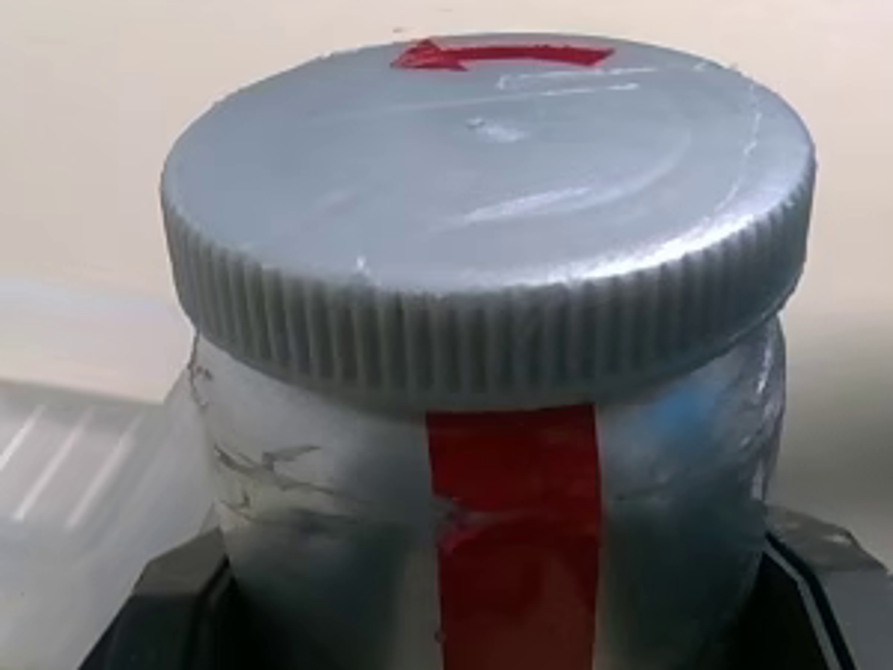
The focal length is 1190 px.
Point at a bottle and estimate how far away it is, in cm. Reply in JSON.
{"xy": [486, 427], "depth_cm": 8.2}
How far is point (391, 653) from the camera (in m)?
0.096
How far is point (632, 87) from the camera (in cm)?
10.0
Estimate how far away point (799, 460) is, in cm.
29.4
